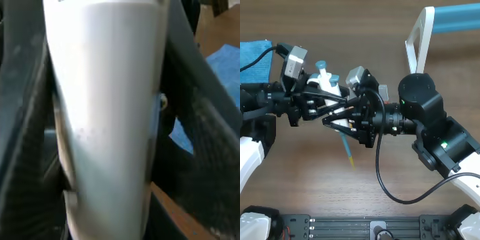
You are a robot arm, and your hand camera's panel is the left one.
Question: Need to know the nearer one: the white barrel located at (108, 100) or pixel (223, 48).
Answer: The white barrel located at (108, 100)

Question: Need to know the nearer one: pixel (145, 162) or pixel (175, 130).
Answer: Pixel (145, 162)

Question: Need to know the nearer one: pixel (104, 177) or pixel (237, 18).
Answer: Pixel (104, 177)

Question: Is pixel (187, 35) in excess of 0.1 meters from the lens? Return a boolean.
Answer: False

